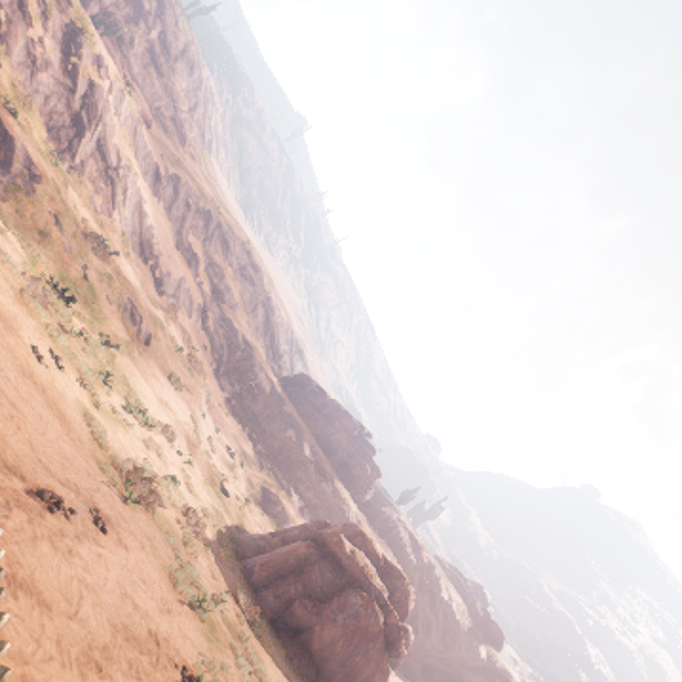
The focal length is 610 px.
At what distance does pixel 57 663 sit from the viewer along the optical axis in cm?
633

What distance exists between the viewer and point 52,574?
7532 mm

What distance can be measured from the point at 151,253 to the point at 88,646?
35.7 metres

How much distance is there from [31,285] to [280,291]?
171 ft

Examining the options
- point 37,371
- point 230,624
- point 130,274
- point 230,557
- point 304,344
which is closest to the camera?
point 37,371

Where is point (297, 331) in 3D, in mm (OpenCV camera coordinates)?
(-4669, -642, 69006)

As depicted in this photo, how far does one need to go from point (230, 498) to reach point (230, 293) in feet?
88.8

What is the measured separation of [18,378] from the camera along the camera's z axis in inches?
490

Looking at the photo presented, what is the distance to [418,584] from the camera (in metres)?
52.6

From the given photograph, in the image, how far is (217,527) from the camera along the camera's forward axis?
74.6ft

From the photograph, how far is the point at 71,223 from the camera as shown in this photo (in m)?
27.6

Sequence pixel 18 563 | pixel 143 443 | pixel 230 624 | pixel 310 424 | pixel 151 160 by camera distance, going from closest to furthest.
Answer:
1. pixel 18 563
2. pixel 230 624
3. pixel 143 443
4. pixel 151 160
5. pixel 310 424

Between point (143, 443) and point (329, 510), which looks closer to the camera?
point (143, 443)

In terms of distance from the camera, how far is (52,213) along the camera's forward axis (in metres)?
26.4

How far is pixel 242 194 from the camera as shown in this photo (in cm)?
8249

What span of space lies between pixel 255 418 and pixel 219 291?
11850 millimetres

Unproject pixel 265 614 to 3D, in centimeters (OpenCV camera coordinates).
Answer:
(-270, 984, 2087)

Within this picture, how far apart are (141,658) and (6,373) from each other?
639cm

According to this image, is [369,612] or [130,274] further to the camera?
[130,274]

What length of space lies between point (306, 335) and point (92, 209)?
159ft

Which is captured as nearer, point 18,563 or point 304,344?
point 18,563

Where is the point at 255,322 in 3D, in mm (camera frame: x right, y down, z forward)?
(-7879, -1411, 58814)

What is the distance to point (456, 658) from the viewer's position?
49.2 m
